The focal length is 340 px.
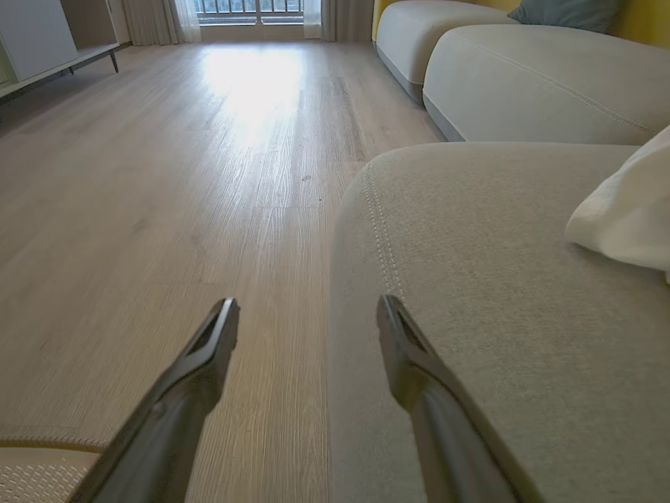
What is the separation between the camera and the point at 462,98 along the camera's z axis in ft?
3.51

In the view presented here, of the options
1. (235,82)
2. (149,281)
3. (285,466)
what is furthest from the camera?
(235,82)

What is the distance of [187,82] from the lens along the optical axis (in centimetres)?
191.7

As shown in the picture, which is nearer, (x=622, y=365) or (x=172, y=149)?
(x=622, y=365)

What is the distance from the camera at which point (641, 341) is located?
0.18 meters

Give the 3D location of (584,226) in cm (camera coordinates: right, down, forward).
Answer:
(15.5, -1.5, 22.8)

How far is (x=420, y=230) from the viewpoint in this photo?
27.5 cm

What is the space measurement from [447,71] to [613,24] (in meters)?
0.56

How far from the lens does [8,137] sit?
4.170ft

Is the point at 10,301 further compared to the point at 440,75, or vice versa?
the point at 440,75

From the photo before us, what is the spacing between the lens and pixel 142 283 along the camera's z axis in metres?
0.68

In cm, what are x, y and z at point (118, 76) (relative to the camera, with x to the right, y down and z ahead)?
(-135.7, -109.9, 203.0)

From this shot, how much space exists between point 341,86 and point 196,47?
165.8 centimetres

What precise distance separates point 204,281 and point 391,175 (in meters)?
0.49

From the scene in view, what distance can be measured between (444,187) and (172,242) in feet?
2.25

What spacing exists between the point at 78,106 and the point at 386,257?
6.490 ft

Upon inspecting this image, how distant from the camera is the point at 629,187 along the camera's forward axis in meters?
0.20

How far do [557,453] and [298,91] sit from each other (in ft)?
6.18

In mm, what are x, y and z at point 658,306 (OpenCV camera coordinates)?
(170, 29, 193)

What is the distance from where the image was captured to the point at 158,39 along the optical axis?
113.12 inches

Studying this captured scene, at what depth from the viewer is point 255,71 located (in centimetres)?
210.4

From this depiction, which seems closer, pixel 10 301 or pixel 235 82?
pixel 10 301

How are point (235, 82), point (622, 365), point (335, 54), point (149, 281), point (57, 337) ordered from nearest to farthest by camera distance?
point (622, 365), point (57, 337), point (149, 281), point (235, 82), point (335, 54)
